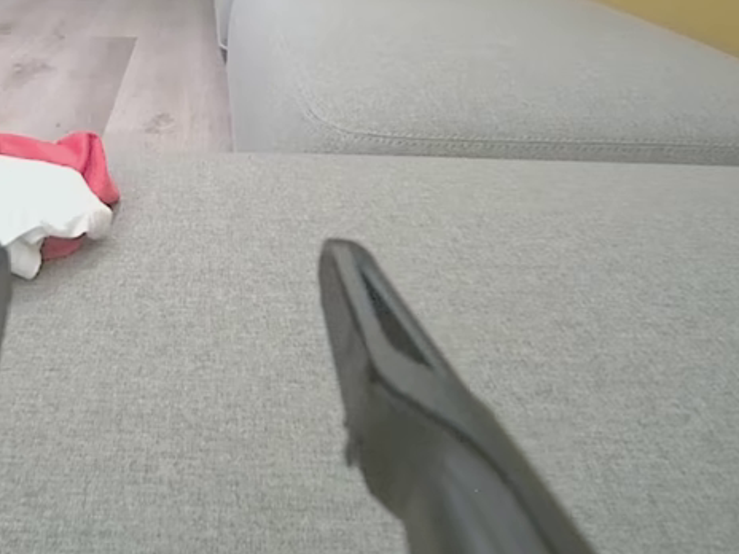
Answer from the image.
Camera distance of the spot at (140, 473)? 24.0 centimeters
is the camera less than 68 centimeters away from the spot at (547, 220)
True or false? True
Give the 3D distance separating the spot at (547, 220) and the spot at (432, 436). 36.3 centimeters
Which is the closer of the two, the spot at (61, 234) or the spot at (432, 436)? The spot at (432, 436)
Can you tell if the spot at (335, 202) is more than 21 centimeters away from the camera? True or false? True
